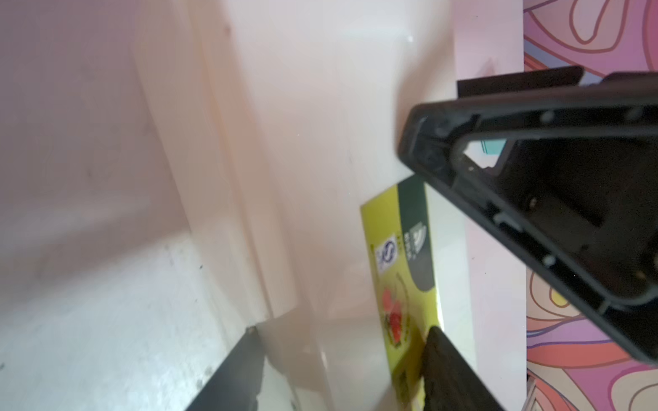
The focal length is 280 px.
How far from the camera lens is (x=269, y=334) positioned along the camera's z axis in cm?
8.3

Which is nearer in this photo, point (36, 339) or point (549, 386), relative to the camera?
point (36, 339)

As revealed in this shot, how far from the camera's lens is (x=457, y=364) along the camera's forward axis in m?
0.076

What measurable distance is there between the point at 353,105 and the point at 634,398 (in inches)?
27.00

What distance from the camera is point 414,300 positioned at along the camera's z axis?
9.2cm

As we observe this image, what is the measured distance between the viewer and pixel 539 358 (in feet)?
1.789

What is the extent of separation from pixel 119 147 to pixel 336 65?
90 mm

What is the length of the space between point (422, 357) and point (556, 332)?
587 millimetres

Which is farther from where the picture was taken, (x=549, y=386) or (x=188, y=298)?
(x=549, y=386)

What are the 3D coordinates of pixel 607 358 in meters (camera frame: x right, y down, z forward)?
(0.455, 0.231, 0.464)

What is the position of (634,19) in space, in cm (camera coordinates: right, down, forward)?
(40.0, -22.8, 33.7)

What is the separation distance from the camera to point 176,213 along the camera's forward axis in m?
0.120

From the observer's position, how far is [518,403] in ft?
1.628

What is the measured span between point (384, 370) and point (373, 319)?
1.6 cm

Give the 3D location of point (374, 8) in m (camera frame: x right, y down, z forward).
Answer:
(0.011, -0.045, 0.065)

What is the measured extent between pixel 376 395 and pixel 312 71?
85 millimetres

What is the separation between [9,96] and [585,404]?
781 mm

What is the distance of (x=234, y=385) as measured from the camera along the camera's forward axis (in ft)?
0.245

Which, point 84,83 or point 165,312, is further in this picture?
point 165,312

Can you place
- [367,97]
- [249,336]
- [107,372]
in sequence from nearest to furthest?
[367,97]
[249,336]
[107,372]

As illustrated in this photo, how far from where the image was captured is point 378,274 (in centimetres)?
8.3

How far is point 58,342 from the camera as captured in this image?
102 millimetres

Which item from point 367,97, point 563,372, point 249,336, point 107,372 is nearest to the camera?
point 367,97
